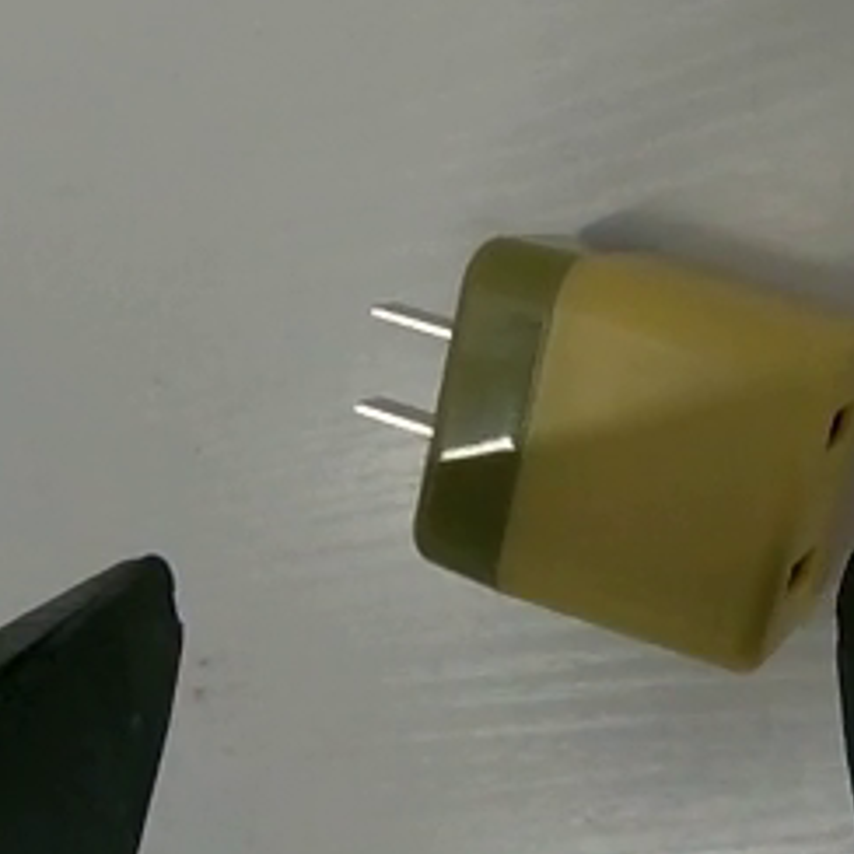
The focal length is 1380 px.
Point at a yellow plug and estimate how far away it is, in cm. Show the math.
Pixel: (642, 432)
Opposite edges: (548, 606), (659, 259)
Span in pixels = √((659 − 548)² + (606 − 259)²) = 364 px
Real span ≈ 4.2 cm
Distance = focal length × real span / span in pixels = 1380 × 4.2 / 364 = 15.9 cm
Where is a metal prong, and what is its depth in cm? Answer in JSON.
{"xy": [376, 411], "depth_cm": 19.8}
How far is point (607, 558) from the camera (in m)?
0.155
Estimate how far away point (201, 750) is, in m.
0.222
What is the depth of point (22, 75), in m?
0.219
